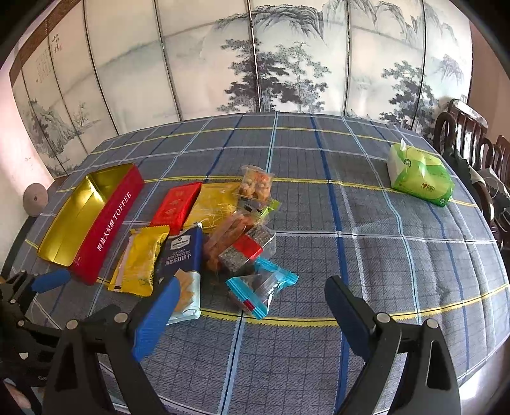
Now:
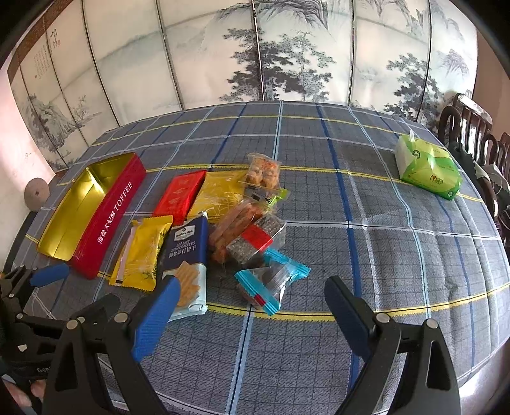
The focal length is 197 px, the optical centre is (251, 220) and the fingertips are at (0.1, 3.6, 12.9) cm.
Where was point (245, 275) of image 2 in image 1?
[236, 282]
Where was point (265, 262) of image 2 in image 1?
[255, 270]
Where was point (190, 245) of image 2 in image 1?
[185, 254]
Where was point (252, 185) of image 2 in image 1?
[244, 197]
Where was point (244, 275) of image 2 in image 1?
[235, 282]
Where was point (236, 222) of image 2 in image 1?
[229, 233]
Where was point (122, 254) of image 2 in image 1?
[121, 261]
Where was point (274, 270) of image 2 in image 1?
[263, 277]
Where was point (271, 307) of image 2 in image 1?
[260, 312]
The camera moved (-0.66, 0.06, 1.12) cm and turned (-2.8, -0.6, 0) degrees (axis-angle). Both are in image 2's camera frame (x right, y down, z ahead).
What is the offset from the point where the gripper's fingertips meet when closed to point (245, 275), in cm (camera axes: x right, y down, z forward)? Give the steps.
In image 1: (236, 282)
Lens distortion: small
Corrected for the turn = (236, 282) rotated by (2.8, 0.6, 0) degrees = (238, 272)
Shift in x = 238 − 245 = -7 px, too small to triangulate
Depth ≈ 15.0 cm
Right of the camera = (x − centre x) × depth / focal length = (245 − 251) × 15.0 / 197 = -0.5 cm
Down from the camera = (y − centre y) × depth / focal length = (275 − 220) × 15.0 / 197 = 4.2 cm
From the fingertips = (right, down, depth) − fingertips = (-0.5, 4.2, 15.0) − (0.1, 3.6, 12.9) = (-0.6, 0.6, 2.1) cm
Would closing now pinch that exact spot? no
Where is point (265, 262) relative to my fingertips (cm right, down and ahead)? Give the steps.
In image 1: (255, 270)
Lens distortion: small
Corrected for the turn = (255, 270) rotated by (2.8, 0.6, 0) degrees = (257, 260)
Shift in x = 257 − 265 = -8 px, too small to triangulate
Depth ≈ 18.0 cm
Right of the camera = (x − centre x) × depth / focal length = (265 − 251) × 18.0 / 197 = 1.3 cm
Down from the camera = (y − centre y) × depth / focal length = (262 − 220) × 18.0 / 197 = 3.8 cm
From the fingertips = (right, down, depth) − fingertips = (1.3, 3.8, 18.0) − (0.1, 3.6, 12.9) = (1.2, 0.2, 5.1) cm
Would closing now pinch that exact spot? no
